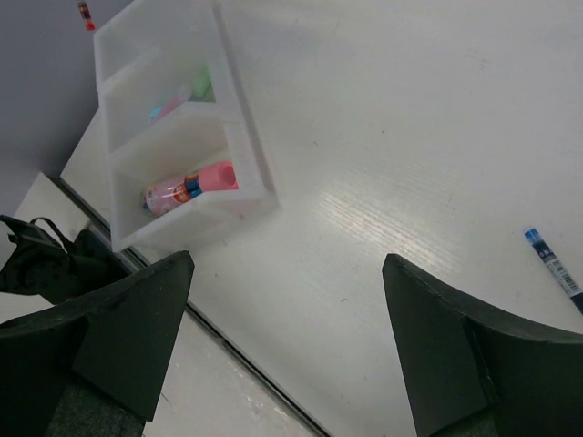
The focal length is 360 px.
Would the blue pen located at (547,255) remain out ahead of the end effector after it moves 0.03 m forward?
Yes.
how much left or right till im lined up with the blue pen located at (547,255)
Right by 20.5 cm.
